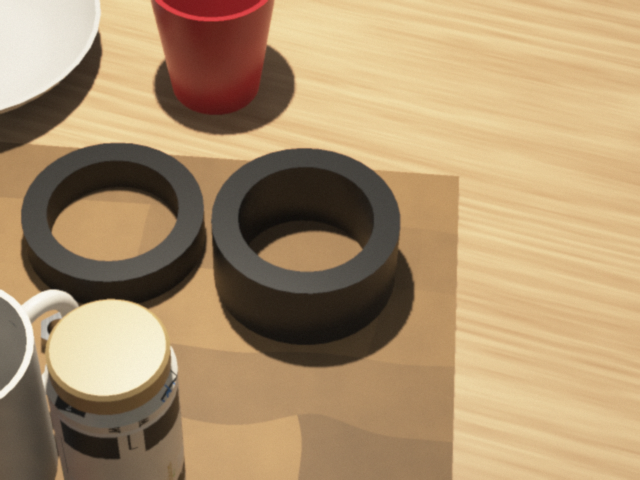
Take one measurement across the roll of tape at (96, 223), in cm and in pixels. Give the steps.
Real size ≈ 10.4 cm
Endpoints: (21, 223), (204, 223)
Size in the image = 204 − 21 = 183 px
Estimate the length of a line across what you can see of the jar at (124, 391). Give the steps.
Real size ≈ 6.0 cm
Endpoints: (47, 397), (178, 387)
Size in the image = √((178 − 47)² + (397 − 387)²) = 131 px
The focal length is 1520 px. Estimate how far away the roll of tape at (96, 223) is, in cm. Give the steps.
Depth = focal length × real size ÷ size in the image = 1520 × 10.4 ÷ 183 = 86.4 cm
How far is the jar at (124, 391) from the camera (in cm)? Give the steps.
Depth = focal length × real size ÷ size in the image = 1520 × 6.0 ÷ 131 = 69.6 cm
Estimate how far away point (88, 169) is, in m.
0.897
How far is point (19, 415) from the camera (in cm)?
71.3
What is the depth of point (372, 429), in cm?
81.3
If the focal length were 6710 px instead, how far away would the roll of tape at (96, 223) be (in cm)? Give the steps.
Depth = focal length × real size ÷ size in the image = 6710 × 10.4 ÷ 183 = 381.3 cm
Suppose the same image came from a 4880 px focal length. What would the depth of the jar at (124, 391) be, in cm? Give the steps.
Depth = focal length × real size ÷ size in the image = 4880 × 6.0 ÷ 131 = 223.5 cm
